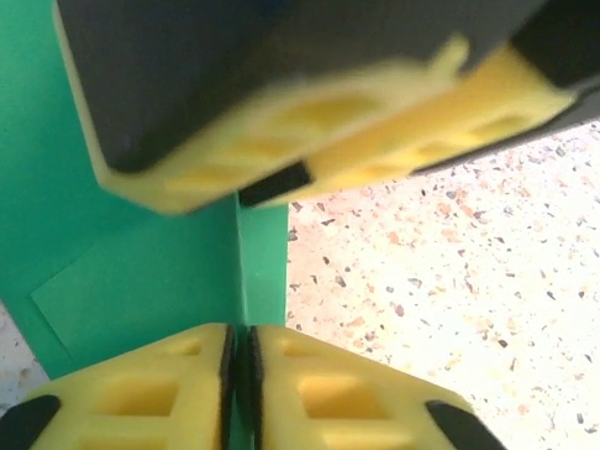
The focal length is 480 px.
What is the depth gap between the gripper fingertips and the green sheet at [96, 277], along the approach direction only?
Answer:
31 millimeters.
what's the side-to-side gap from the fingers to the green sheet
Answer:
38 millimeters left.
